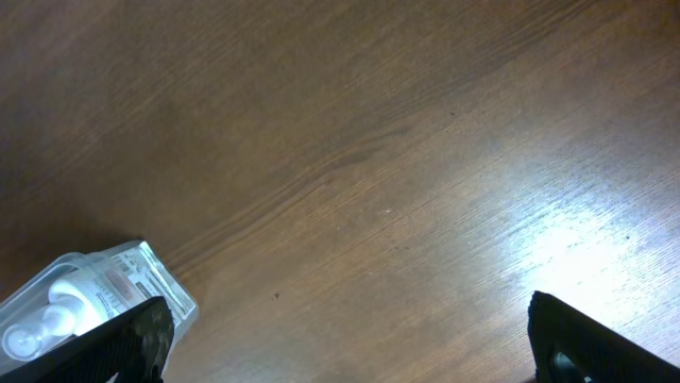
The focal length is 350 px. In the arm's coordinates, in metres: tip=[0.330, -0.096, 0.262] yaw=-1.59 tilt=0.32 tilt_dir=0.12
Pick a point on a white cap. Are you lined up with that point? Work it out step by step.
White cap: pixel (46, 328)
Where the gripper would land: (350, 193)
Error right in the picture ≈ -0.242 m
Error up in the picture ≈ -0.096 m
Picture right, in the arm's axes = (cos(yaw), sin(yaw)) = (cos(-1.59), sin(-1.59)) = (-0.019, -1.000)
Picture up, in the arm's axes = (-sin(yaw), cos(yaw)) = (1.000, -0.019)
Move = error right · picture right + error up · picture up = -0.242 · (-0.019, -1.000) + (-0.096) · (1.000, -0.019) = (-0.091, 0.244) m
Target = tip + move = (0.330, -0.096) + (-0.091, 0.244) = (0.239, 0.148) m
Distance to move = √((-0.091)² + 0.244²) = 0.260 m
Lined up (within 0.02 m)? 0.260 ≥ 0.02, so no
